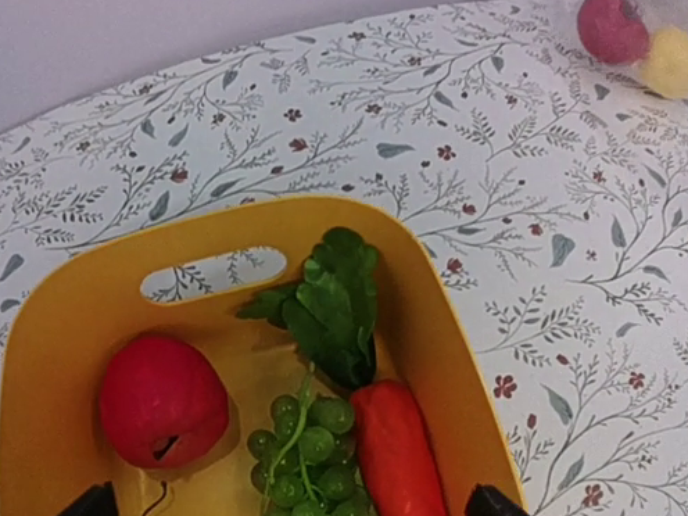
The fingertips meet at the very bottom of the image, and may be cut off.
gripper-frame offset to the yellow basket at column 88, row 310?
4.4 inches left, 1.3 inches down, 5.8 inches forward
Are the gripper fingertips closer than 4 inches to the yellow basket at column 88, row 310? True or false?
false
